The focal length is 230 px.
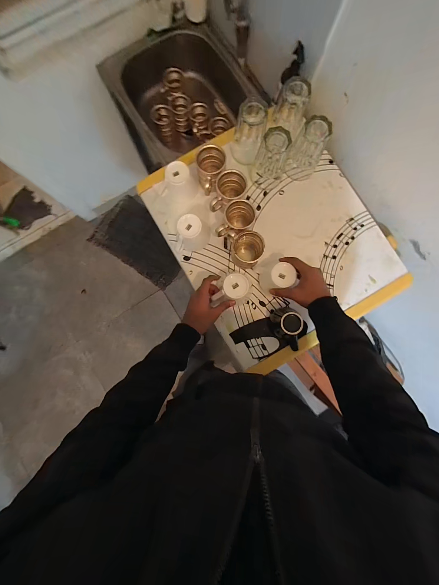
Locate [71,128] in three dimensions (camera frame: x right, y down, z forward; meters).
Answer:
(-0.754, -0.835, 1.159)

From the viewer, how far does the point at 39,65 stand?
0.906m

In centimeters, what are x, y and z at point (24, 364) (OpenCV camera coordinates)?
(-119.7, 44.5, 139.6)

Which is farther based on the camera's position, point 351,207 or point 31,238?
point 31,238

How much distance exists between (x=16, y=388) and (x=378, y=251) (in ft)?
6.645

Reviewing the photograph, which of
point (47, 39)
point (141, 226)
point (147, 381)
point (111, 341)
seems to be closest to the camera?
point (147, 381)

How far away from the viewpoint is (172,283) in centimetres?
144.9

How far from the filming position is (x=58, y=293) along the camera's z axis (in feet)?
4.574

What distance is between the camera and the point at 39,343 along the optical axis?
1375 mm

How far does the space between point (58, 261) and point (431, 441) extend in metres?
1.775

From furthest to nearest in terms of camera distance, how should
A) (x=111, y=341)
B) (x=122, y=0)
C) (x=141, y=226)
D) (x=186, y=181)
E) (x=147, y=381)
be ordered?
1. (x=141, y=226)
2. (x=111, y=341)
3. (x=122, y=0)
4. (x=186, y=181)
5. (x=147, y=381)

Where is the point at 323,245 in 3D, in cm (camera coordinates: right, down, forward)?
(27.9, -12.7, 61.1)

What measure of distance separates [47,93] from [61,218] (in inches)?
30.42

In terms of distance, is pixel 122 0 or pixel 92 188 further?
pixel 92 188

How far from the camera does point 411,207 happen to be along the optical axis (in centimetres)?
60.9

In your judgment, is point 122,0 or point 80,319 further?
point 80,319

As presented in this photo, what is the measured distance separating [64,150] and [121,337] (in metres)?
1.077

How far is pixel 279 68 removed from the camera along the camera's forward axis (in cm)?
70.0

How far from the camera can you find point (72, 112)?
1106 mm

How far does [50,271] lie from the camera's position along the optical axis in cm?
143.0

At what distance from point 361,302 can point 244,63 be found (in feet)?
2.880

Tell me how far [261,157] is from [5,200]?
1920 mm

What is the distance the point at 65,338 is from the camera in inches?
56.48
